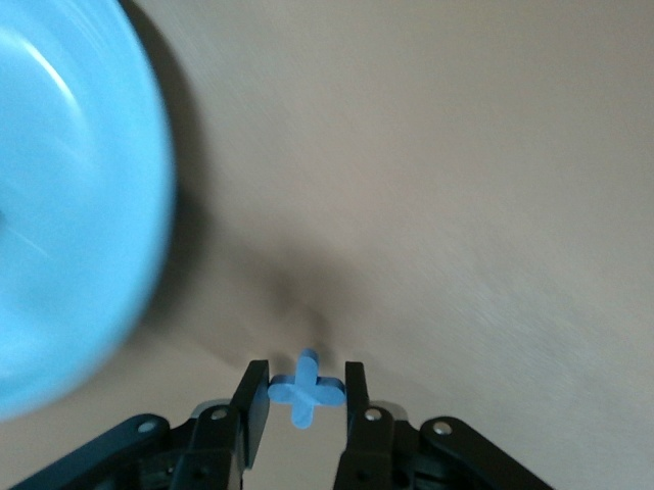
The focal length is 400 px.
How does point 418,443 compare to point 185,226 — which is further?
point 185,226

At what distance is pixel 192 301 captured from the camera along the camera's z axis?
6.73 inches

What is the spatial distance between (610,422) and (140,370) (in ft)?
0.726

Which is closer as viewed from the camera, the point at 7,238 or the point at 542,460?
the point at 7,238

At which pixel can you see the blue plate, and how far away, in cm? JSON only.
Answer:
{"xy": [60, 204], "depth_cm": 15.7}

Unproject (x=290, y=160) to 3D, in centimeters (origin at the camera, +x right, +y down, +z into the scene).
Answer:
(-1.6, -3.6, 16.2)

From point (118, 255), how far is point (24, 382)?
64 millimetres

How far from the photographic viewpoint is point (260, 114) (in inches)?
6.24

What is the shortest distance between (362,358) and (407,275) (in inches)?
1.70

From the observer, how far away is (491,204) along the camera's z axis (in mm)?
168

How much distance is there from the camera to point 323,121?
16.0 centimetres

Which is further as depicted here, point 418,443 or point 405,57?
point 405,57

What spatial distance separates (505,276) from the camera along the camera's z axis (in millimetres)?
174

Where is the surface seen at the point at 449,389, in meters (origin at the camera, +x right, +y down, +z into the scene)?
(0.055, 0.065, 0.183)

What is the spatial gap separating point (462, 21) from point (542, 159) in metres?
0.065

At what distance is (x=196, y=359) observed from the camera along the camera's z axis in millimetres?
176

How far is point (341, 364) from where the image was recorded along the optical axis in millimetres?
179

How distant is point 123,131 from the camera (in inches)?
5.77
